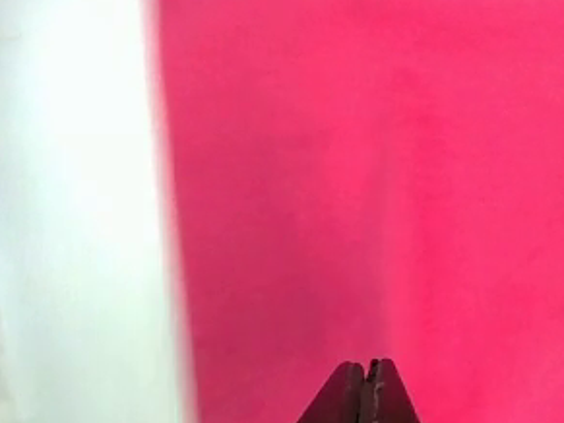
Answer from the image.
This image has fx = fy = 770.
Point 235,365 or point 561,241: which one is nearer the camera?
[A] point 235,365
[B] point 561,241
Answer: [B]
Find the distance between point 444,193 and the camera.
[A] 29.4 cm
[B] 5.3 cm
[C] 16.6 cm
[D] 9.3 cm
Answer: [A]
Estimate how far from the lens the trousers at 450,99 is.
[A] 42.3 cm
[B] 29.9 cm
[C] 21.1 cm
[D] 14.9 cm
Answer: [B]
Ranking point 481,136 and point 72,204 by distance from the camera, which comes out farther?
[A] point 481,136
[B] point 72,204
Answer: [B]
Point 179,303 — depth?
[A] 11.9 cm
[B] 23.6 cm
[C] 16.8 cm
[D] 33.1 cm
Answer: [D]
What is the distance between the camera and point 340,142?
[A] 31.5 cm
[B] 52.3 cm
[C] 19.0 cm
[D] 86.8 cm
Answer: [A]
